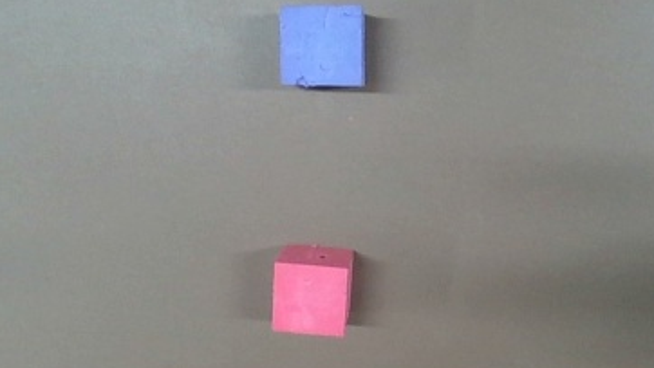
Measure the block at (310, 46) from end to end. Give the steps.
Actual size: about 6.2 cm
Edge pixels: (280, 46), (364, 46)
Size in the image = 364 - 280 = 84 px
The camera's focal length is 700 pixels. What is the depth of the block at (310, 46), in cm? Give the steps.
Depth = focal length * actual size / size in the image = 700 * 6.2 / 84 = 51.7 cm
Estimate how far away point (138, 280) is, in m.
0.635
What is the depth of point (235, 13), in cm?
58.2
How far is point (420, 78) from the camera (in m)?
0.585
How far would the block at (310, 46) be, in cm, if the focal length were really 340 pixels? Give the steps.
Depth = focal length * actual size / size in the image = 340 * 6.2 / 84 = 25.1 cm
